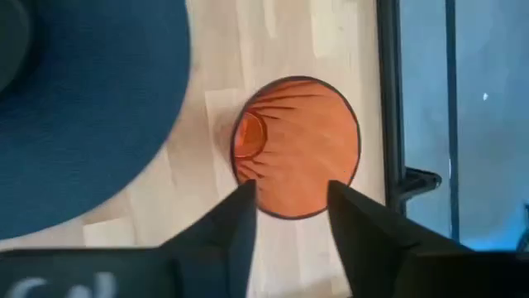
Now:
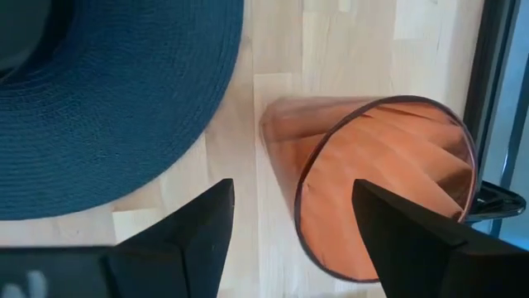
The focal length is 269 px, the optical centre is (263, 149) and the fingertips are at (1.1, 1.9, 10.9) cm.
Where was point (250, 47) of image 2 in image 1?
[199, 70]
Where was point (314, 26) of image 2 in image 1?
[250, 51]
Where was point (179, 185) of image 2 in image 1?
[147, 194]
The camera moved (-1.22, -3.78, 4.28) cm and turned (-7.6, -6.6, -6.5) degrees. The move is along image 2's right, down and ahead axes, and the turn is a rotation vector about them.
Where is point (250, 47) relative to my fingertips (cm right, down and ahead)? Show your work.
In image 1: (199, 70)
Lens distortion: small
Corrected for the turn = (199, 70) rotated by (7.6, 6.6, 6.5) degrees = (240, 26)
Parallax in y = 26 - 47 = -21 px
Pixels from centre = 26 - 149 = -123 px
Depth = (focal length · move down - pixels from centre · move ahead) / parallax = (269 · (-3.78) - (-123) · 4.28) / (-21) = (-1016.82 - (-526.44)) / (-21) = -490.38 / (-21) = 23.4 cm
Right of the camera = (x - centre x) · depth / focal length = (250 - 263) · 23.4 / 269 = -1.1 cm
Down from the camera = (y - centre y) · depth / focal length = (47 - 149) · 23.4 / 269 = -8.9 cm
From the fingertips = (right, down, depth) - fingertips = (-1.1, -8.9, 23.4) - (1.1, 1.9, 10.9) = (-2.2, -10.8, 12.5) cm
Would closing now pinch that exact spot? no
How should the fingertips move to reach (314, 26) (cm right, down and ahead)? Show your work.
In image 1: (250, 51)
Lens distortion: small
Corrected for the turn = (250, 51) rotated by (7.6, 6.6, 6.5) degrees = (295, 9)
Parallax in x = 295 - 314 = -19 px
Pixels from centre = 295 - 263 = 32 px
Depth = (focal length · move right - pixels from centre · move ahead) / parallax = (269 · (-1.22) - 32 · 4.28) / (-19) = (-328.18 - 136.96) / (-19) = -465.14 / (-19) = 24.5 cm
Right of the camera = (x - centre x) · depth / focal length = (314 - 263) · 24.5 / 269 = 4.6 cm
Down from the camera = (y - centre y) · depth / focal length = (26 - 149) · 24.5 / 269 = -11.2 cm
From the fingertips = (right, down, depth) - fingertips = (4.6, -11.2, 24.5) - (1.1, 1.9, 10.9) = (3.5, -13.1, 13.6) cm
Would closing now pinch that exact spot? no
